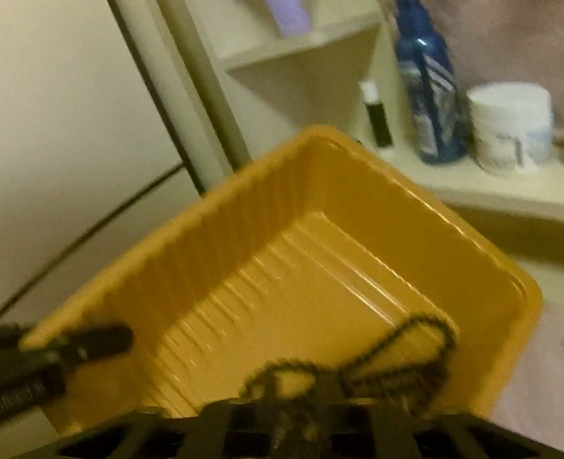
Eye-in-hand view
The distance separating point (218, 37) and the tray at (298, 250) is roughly 0.22 m.
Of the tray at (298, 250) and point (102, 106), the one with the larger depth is point (102, 106).
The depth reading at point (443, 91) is 0.27 m.
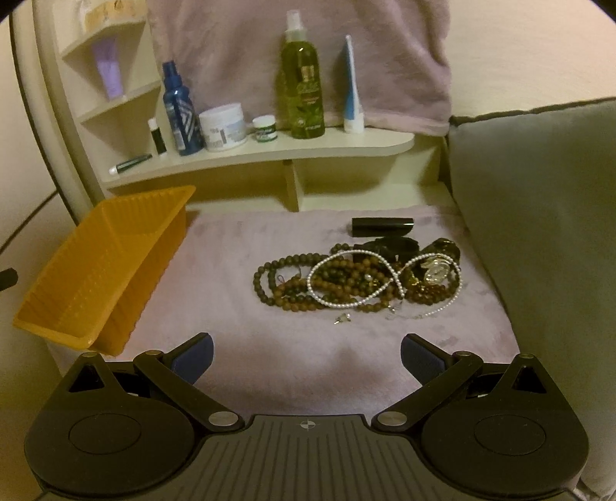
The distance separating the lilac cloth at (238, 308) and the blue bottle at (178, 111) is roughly 0.29 m.
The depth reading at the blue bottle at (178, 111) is 0.35 m.
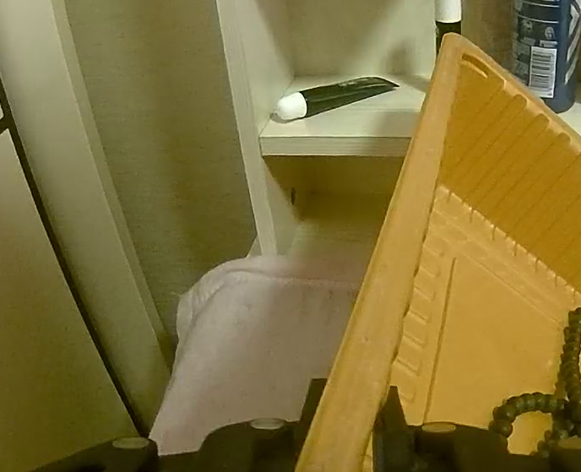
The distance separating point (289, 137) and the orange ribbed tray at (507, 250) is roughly 0.14 m.
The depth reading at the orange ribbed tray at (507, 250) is 0.32 m.
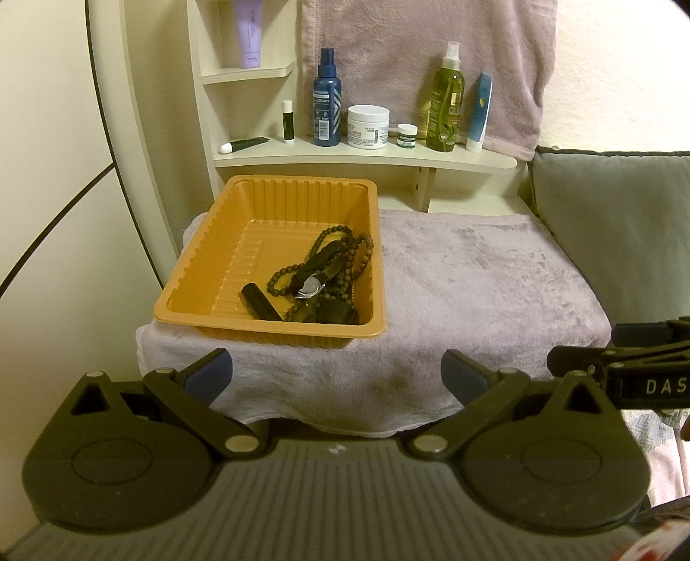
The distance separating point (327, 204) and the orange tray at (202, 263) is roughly 0.20 m.
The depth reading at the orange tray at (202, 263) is 0.34 m.
